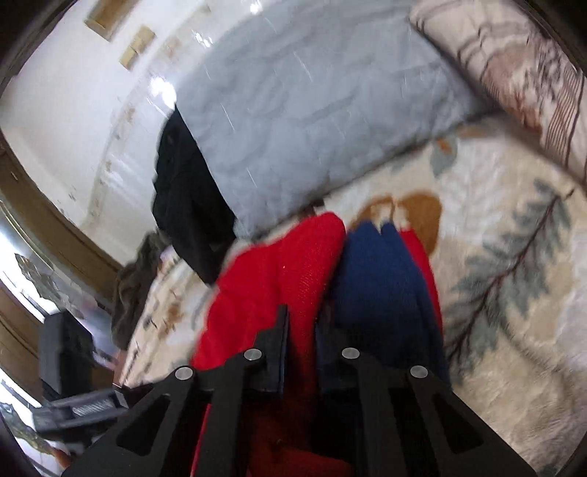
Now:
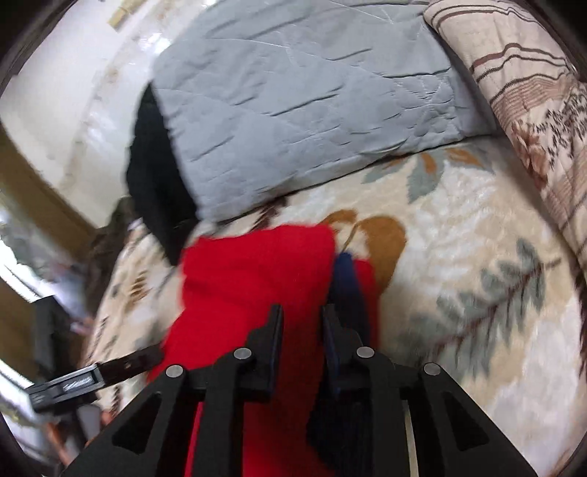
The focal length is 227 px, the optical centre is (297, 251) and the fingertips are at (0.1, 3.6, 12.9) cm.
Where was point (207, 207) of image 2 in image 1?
[245, 217]
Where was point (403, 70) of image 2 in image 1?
[404, 68]
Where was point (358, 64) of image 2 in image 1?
[367, 68]
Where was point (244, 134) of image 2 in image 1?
[275, 142]
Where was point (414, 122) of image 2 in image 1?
[423, 111]
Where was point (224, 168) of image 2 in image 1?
[259, 178]
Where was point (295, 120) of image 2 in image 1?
[322, 123]
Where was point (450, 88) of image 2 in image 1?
[446, 77]
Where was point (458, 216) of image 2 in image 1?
[480, 177]
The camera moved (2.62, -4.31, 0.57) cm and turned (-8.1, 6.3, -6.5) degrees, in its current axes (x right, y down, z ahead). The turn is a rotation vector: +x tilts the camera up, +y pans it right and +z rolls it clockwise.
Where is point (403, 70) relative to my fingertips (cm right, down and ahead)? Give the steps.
In image 1: (404, 68)
Lens distortion: too large to triangulate
Estimated depth ≈ 16.1 cm
Right of the camera ≈ 11.1 cm
Down from the camera ≈ -19.0 cm
Offset = (right, down, depth) - fingertips = (11.1, -19.0, 16.1) - (0.1, 3.6, 12.9) = (11.0, -22.6, 3.2) cm
Between the fingers? no
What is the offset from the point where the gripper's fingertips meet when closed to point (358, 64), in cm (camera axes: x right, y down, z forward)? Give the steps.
In image 1: (367, 68)
Lens distortion: too large to triangulate
Estimated depth ≈ 17.5 cm
Right of the camera ≈ 6.6 cm
Down from the camera ≈ -20.2 cm
Offset = (right, down, depth) - fingertips = (6.6, -20.2, 17.5) - (0.1, 3.6, 12.9) = (6.5, -23.8, 4.6) cm
Between the fingers? no
